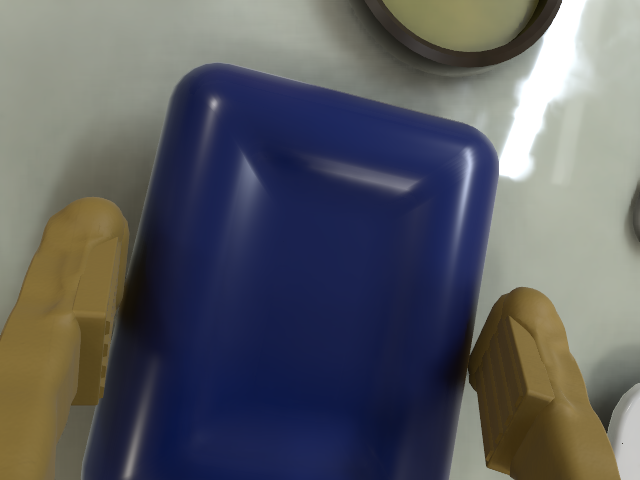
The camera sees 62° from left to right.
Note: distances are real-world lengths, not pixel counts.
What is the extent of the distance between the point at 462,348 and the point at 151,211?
0.083 meters

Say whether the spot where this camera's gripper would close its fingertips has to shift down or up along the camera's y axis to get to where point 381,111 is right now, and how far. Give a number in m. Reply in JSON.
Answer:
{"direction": "up", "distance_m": 0.046}

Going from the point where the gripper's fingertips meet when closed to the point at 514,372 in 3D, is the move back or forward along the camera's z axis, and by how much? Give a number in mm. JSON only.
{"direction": "back", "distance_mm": 25}

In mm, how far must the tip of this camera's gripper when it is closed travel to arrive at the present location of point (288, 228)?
18

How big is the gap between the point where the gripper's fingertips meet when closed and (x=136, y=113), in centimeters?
8.0

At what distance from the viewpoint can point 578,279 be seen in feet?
0.641

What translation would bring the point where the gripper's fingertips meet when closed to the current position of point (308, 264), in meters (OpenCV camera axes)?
(-0.001, -0.008, -0.006)

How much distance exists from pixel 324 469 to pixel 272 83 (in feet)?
0.305

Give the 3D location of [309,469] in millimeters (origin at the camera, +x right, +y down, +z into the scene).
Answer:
(-2, 53, 123)

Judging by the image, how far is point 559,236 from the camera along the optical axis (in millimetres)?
194

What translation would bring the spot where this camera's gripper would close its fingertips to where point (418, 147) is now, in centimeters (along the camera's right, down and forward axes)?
(2.7, -3.7, -0.2)

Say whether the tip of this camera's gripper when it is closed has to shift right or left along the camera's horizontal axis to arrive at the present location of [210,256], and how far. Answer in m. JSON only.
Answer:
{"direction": "left", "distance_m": 0.023}

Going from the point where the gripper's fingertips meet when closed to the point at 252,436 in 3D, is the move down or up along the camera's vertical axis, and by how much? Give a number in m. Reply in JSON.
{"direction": "down", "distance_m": 0.031}

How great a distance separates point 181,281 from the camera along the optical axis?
122 mm

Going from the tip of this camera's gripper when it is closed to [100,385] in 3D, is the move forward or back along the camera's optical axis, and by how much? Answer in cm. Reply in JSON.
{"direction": "back", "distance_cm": 3.5}

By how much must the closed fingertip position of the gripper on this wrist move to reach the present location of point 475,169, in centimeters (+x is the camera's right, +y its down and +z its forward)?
(4.1, -3.1, 0.1)

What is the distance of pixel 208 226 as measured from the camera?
12.4cm

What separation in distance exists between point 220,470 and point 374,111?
0.303ft

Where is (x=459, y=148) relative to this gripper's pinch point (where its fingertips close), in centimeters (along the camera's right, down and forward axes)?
(3.7, -3.7, 0.0)

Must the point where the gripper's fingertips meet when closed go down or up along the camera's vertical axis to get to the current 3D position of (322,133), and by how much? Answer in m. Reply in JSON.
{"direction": "up", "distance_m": 0.039}
